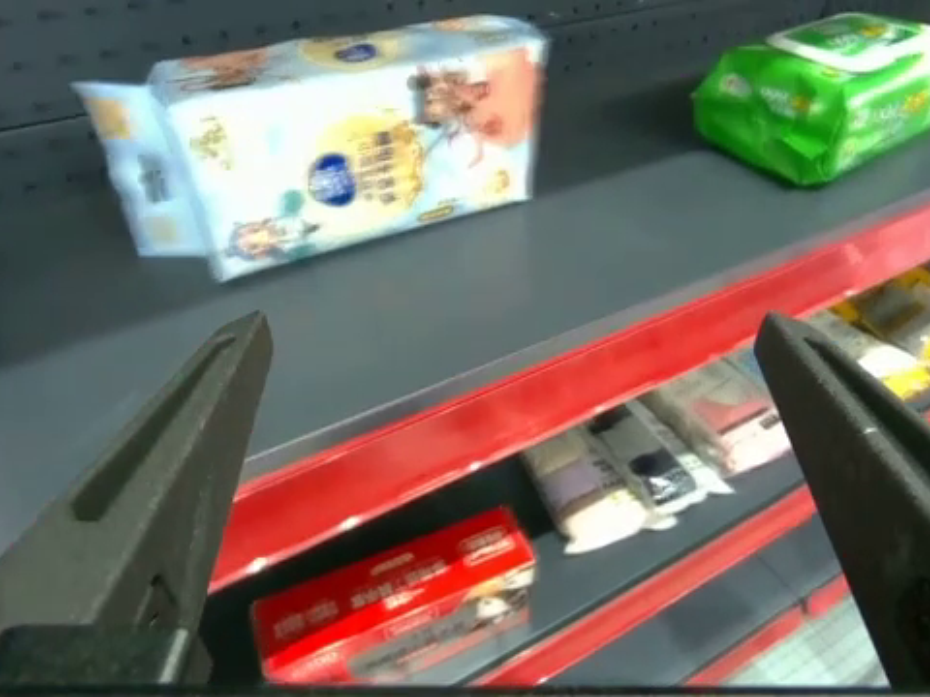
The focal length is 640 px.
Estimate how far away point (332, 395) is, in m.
0.308
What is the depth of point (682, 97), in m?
0.585
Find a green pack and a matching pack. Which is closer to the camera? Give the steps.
Green pack: at (837, 88), depth ~ 41.3 cm
Matching pack: at (316, 146), depth ~ 34.3 cm
Compare the depths: 34.3 < 41.3
Closer to the camera: matching pack
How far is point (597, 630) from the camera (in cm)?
67.8
